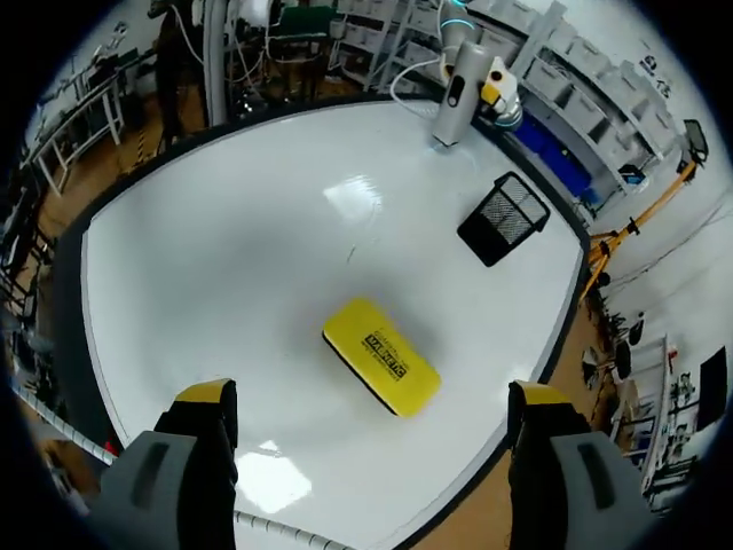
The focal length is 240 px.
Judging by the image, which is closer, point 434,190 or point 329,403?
point 329,403

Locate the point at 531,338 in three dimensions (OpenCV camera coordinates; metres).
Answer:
(0.220, 0.080, 0.274)

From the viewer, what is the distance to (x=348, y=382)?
0.666 ft

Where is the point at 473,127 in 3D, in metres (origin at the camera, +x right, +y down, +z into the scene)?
(0.278, -0.421, 0.526)

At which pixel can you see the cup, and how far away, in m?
[503,218], 0.248 m

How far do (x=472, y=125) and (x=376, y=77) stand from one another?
2.285m

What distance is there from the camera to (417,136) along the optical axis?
40.9 centimetres

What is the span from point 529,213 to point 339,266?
26.0cm

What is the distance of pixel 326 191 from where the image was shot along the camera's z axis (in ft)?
0.949

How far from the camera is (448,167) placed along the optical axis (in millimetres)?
385

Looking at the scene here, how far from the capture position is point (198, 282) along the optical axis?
0.202 metres

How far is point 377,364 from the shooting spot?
0.191 m

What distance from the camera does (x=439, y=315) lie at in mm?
254

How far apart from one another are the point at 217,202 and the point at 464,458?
0.411 meters

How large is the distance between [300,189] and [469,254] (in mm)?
235

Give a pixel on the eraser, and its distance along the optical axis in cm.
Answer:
(381,355), 19.5 cm

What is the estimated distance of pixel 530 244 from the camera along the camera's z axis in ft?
1.177

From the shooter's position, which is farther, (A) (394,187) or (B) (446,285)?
(A) (394,187)
